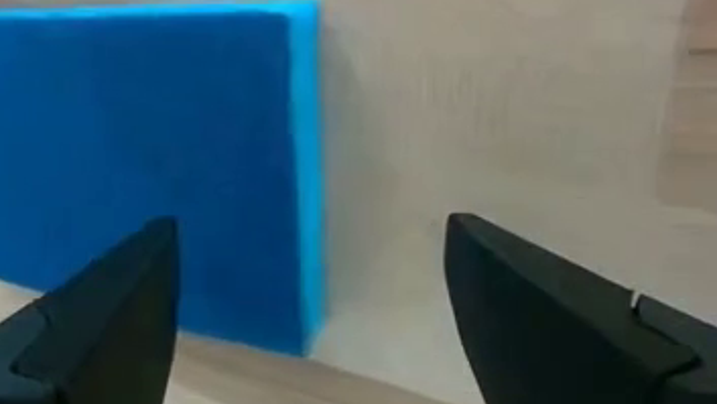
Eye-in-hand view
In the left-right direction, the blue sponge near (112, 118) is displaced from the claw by 0.040 m left.
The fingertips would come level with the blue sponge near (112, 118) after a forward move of 0.027 m.
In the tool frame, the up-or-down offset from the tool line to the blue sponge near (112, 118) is 0.014 m up.
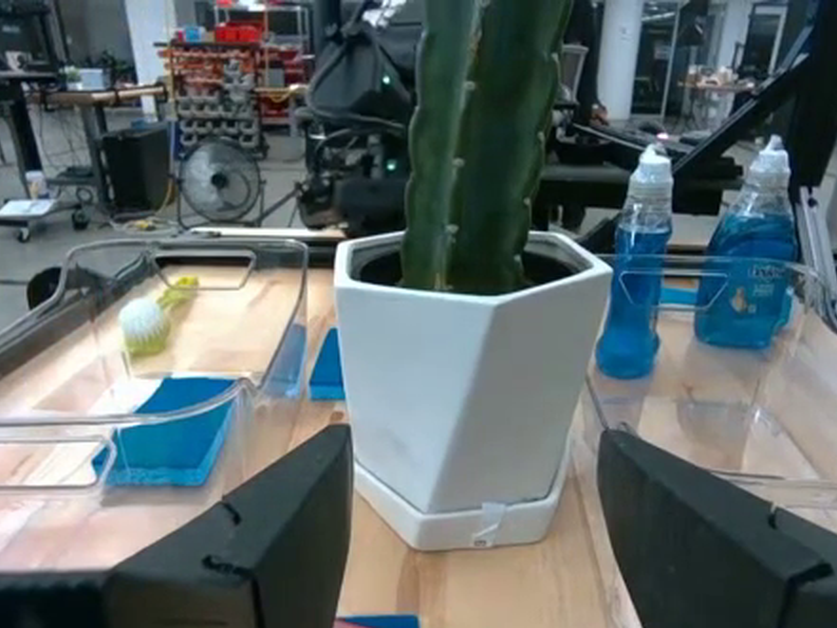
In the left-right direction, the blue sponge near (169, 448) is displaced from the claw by 0.158 m left.
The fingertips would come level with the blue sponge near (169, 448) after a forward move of 0.212 m.
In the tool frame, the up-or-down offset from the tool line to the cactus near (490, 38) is 0.087 m up.
